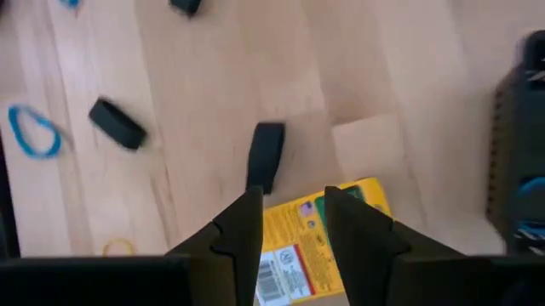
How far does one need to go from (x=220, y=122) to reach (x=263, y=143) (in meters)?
0.048

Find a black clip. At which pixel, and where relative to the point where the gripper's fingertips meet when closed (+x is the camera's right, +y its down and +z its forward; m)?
(266, 155), offset (-0.014, -0.016, 0.084)

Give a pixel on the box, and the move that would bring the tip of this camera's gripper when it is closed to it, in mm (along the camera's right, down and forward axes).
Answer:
(308, 246), offset (16, 49, 86)

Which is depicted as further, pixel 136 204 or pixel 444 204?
pixel 136 204

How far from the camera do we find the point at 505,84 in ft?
0.519

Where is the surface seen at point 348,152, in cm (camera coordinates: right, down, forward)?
(5.5, 0.0, 19.8)

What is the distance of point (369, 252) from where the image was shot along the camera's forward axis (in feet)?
0.231

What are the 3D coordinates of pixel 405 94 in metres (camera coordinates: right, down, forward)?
(0.092, -0.039, 0.188)

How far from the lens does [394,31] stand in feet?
0.623

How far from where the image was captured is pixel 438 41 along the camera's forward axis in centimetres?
18.3

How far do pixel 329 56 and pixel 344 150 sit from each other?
0.070 meters

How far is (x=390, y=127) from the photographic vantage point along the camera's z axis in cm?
19.1

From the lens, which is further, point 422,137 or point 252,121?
point 252,121

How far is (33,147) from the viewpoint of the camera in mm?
273

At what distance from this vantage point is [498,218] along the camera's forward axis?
151 millimetres

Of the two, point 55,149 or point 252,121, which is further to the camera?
point 55,149

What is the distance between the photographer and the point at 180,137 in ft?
0.761

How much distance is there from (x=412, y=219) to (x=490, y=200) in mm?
46

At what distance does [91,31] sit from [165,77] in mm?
94
